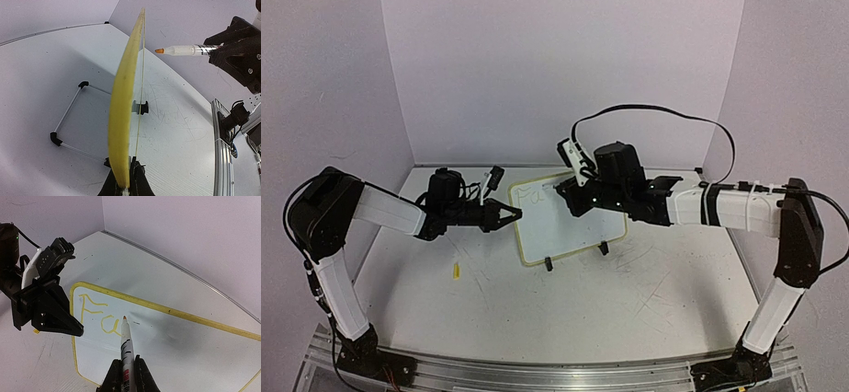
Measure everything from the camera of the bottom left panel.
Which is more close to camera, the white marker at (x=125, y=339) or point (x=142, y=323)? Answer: The white marker at (x=125, y=339), I think.
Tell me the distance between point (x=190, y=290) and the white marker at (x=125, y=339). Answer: 0.387 m or so.
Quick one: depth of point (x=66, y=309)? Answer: Point (x=66, y=309) sits about 0.192 m away.
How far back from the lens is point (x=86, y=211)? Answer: The depth is 0.593 m.
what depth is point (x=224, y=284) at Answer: 0.428 m from the camera.
